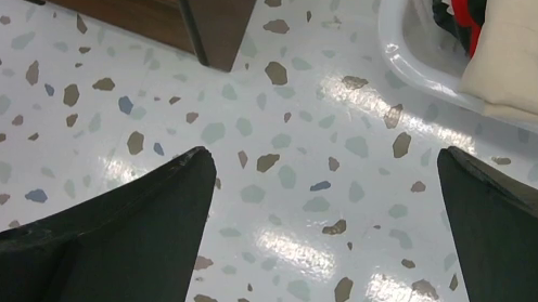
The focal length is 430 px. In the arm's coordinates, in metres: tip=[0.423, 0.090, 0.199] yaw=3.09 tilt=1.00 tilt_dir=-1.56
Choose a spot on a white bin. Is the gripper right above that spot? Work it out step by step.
White bin: at (414, 52)
Going straight down, the gripper lands at: (350, 154)
Offset right in the image ~ 0.041 m
Offset up in the image ~ 0.056 m
Image right, in the arm's axes = (cos(yaw), sin(yaw)) = (cos(3.09), sin(3.09)) = (-0.999, 0.052)
Image up, in the arm's axes = (-sin(yaw), cos(yaw)) = (-0.052, -0.999)
Move = offset right * image right + offset up * image up = 0.041 * (-0.999, 0.052) + 0.056 * (-0.052, -0.999) = (-0.044, -0.054) m
Target = tip + move = (0.423, 0.090) + (-0.044, -0.054) = (0.379, 0.036) m
Length of the move = sqrt((-0.044)**2 + (-0.054)**2) = 0.070 m
Lined up (within 0.02 m)? 0.070 >= 0.02, so no
